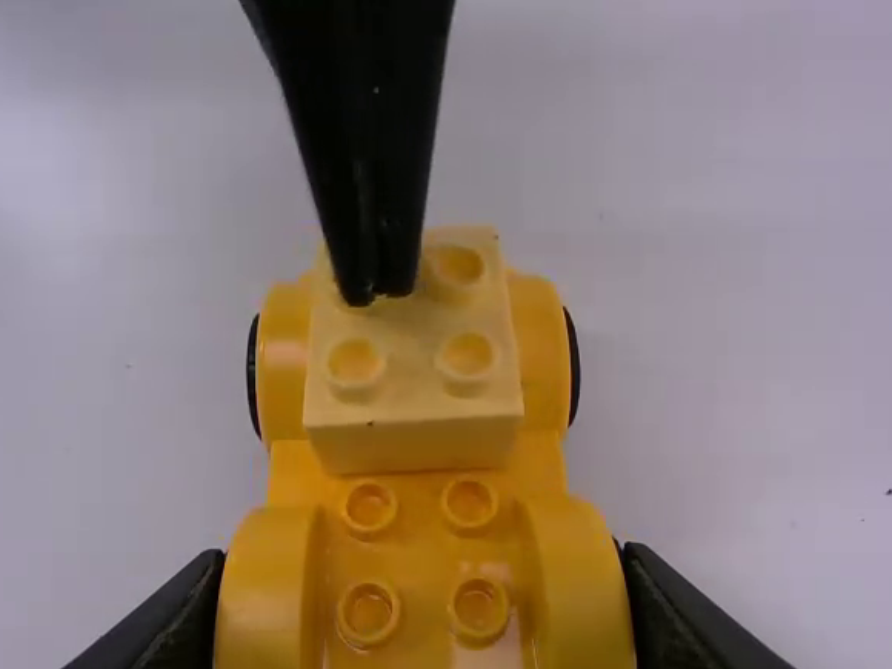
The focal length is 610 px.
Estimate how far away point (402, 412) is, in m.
0.084
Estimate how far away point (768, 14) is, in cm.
23.8
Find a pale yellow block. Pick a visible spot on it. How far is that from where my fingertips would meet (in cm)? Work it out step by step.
Where the fingertips would meet: pixel (427, 583), depth ≈ 9.5 cm
Pale yellow block: pixel (416, 332), depth ≈ 8.9 cm
Ahead = object depth - fingertip depth = 8.9 - 9.5 = -0.6 cm
Right of the fingertips ≈ -0.2 cm
Down from the fingertips ≈ -3.9 cm
Distance = √(ahead² + right² + down²) = √((-0.6)² + (-0.2)² + (-3.9)²) = 4.0 cm
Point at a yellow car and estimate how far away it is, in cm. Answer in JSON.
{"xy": [422, 474], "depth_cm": 9.4}
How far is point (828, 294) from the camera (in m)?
0.150
